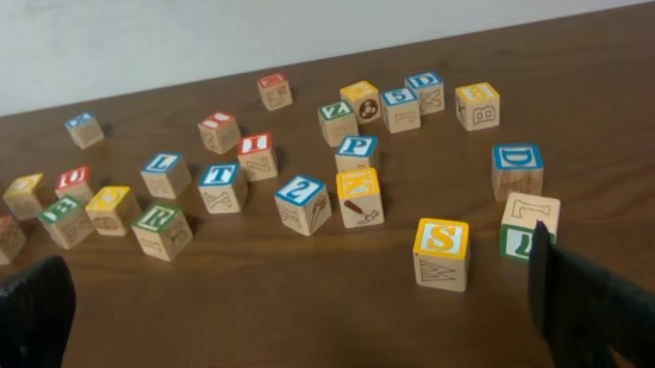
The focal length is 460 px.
<question>If this picture were rotated 90 degrees clockwise, which of the block @ [441, 253] or the red-faced cube @ [258, 158] would be further left?</question>
<answer>the block</answer>
<question>When rendering a z-buffer whose values increase with distance from the camera, which has the smaller value, the block @ [441, 253] or the red-faced cube @ [258, 158]?</question>
<answer>the block</answer>
<question>A helper must lay a rope straight from the camera to one object. Which requires the shortest rope, the red-faced cube @ [258, 158] or the block @ [441, 253]?</question>
<answer>the block</answer>
<question>If the image is cropped to the columns between its left edge and the red-faced cube @ [258, 158]'s center, is the block @ [441, 253]'s center inside the crop?</question>
<answer>no</answer>
<question>Taking x as the pixel column, increasing rightward, which object would argmin over x return: the block @ [441, 253] or the red-faced cube @ [258, 158]?</question>
<answer>the red-faced cube</answer>
